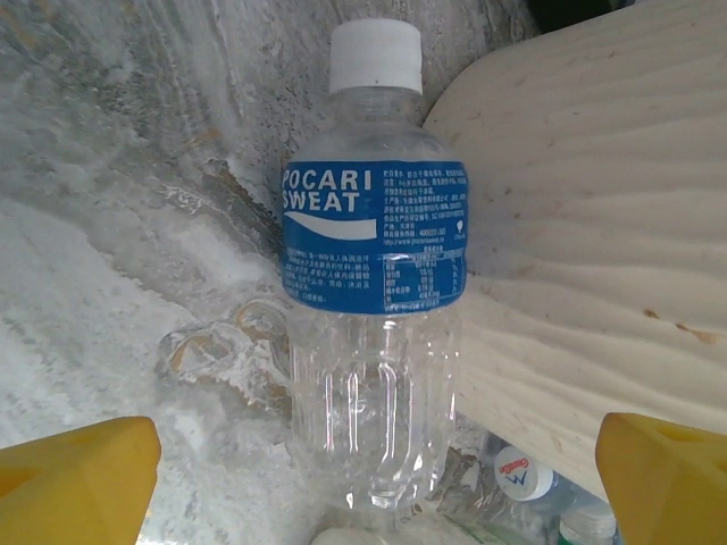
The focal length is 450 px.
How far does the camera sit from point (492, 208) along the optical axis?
162 millimetres

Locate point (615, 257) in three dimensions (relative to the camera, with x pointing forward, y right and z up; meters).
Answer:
(0.126, 0.070, 0.005)

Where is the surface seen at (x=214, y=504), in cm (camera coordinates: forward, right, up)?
(17.4, -6.1, -9.1)

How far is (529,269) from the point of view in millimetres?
149

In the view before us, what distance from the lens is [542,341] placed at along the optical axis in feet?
0.487

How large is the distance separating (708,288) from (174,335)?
0.158 metres

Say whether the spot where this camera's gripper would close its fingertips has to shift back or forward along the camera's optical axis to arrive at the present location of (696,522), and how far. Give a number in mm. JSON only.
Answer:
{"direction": "back", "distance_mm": 28}

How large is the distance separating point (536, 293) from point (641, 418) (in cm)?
6.6

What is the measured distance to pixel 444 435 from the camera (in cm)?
16.1

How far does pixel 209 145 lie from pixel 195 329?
0.064m

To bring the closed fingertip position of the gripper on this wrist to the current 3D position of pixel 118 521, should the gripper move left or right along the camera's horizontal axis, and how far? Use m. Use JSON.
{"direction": "left", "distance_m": 0.047}

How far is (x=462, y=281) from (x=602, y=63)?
88 mm

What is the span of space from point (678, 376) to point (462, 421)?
174mm

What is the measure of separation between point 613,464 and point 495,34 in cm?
22.0

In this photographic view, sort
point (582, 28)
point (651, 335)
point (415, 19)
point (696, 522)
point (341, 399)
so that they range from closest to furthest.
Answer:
point (696, 522), point (651, 335), point (341, 399), point (582, 28), point (415, 19)

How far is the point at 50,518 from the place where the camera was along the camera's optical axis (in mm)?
65

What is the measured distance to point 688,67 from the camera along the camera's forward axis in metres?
0.125

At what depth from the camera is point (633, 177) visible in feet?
0.407

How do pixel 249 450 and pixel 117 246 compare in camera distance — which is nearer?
pixel 117 246

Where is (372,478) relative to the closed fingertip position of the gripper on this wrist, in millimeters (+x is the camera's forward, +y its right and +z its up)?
(55, 0, -34)

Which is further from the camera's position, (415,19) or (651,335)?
(415,19)

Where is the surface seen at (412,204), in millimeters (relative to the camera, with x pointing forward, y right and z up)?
(130, 13, 20)

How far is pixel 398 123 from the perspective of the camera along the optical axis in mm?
139

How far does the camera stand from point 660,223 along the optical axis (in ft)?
0.382

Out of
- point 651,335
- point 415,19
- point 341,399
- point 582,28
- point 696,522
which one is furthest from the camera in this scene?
point 415,19

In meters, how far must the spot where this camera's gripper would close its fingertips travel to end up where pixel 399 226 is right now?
0.061
